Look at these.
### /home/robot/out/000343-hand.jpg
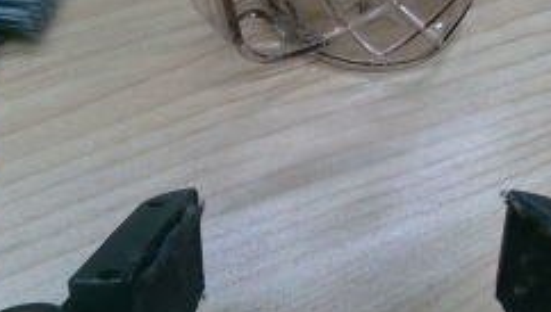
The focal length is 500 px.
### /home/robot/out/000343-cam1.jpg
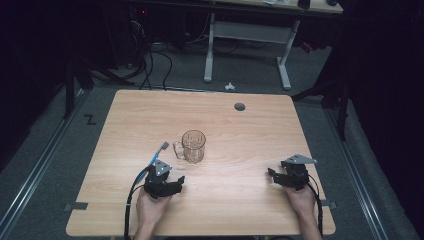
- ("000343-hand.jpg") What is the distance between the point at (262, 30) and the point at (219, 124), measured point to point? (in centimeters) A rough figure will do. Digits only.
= 3
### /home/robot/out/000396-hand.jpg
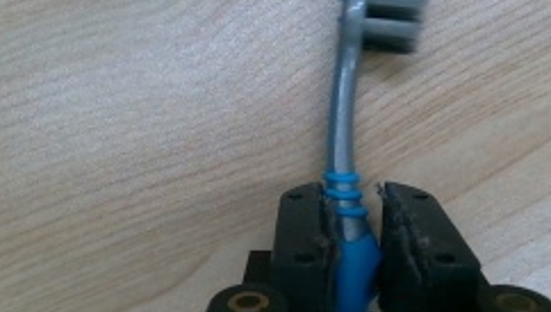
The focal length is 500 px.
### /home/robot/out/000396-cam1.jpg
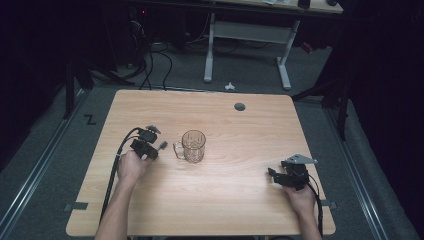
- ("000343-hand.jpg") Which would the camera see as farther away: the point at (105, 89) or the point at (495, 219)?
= point at (105, 89)
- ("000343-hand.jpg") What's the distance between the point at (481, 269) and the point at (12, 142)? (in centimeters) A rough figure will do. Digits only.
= 13
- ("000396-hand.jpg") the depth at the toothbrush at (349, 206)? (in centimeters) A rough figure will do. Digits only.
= 9
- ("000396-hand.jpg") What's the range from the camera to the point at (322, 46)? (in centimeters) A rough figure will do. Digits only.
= 11
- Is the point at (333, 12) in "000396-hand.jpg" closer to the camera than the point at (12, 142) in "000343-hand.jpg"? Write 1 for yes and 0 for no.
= 1
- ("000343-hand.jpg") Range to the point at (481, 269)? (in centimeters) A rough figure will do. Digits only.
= 12
